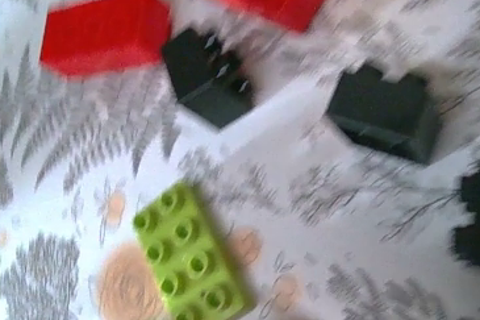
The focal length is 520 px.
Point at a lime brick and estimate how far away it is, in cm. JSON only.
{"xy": [205, 293], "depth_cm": 19.9}
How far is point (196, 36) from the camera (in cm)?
20.5
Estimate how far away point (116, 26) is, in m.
0.239
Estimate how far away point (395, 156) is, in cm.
18.7
